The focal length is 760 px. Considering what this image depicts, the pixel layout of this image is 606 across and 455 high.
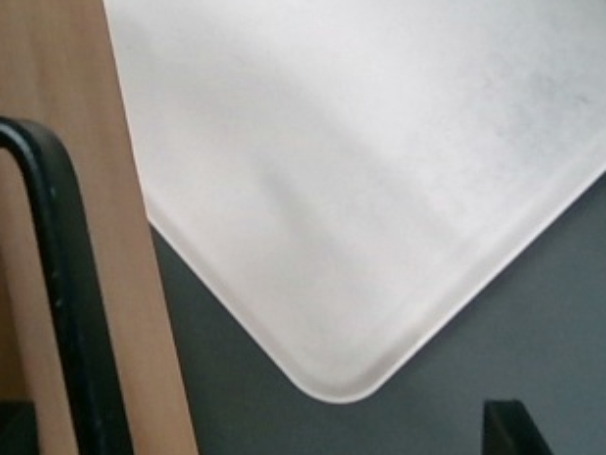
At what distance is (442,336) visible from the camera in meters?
0.420

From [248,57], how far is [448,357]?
203mm

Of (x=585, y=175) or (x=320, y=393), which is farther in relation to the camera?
(x=320, y=393)

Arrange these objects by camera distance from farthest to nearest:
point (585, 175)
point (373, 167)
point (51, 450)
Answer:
1. point (373, 167)
2. point (585, 175)
3. point (51, 450)

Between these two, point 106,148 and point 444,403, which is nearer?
point 106,148

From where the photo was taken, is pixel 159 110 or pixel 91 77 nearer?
pixel 91 77

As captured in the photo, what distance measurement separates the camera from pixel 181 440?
262mm

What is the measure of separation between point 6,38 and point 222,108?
0.783ft

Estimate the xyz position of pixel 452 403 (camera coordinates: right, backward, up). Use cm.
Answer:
(8.1, -42.2, -9.5)

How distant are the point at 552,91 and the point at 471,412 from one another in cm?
17.7

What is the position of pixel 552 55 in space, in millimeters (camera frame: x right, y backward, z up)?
(130, -387, 89)

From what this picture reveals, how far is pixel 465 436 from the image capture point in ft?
1.383

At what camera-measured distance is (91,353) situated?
0.501 ft

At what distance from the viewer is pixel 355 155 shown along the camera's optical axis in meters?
0.422

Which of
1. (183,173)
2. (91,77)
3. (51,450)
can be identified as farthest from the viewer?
(183,173)

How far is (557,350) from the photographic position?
40.2cm

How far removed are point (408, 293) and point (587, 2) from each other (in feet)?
0.589

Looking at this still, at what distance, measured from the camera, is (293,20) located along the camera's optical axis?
0.425 meters

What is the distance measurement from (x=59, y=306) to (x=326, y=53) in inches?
11.71

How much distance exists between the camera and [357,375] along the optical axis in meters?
0.433

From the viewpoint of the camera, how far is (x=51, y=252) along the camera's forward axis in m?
0.156

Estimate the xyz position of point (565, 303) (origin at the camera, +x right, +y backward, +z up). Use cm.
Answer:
(13.7, -39.9, -3.9)

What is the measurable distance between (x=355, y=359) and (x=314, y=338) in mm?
26
